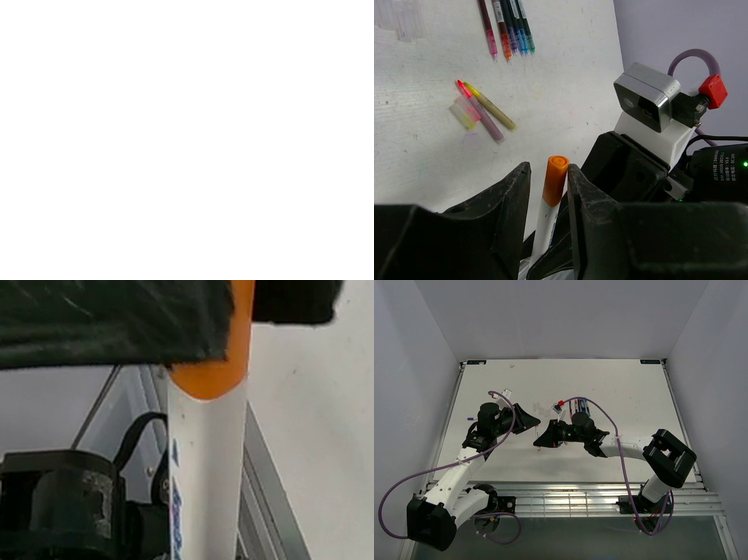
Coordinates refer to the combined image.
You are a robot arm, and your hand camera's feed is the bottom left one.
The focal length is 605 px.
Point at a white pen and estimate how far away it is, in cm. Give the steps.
Pixel: (202, 482)
Edge pixels: (168, 427), (243, 427)
Apparent size = 243 - 168 = 75 px
Actual size ≈ 1.2 cm
Distance = focal length × actual size / apparent size = 605 × 1.2 / 75 = 9.7 cm
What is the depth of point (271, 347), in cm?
43.8
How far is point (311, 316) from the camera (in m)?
0.096
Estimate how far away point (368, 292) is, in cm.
36.4
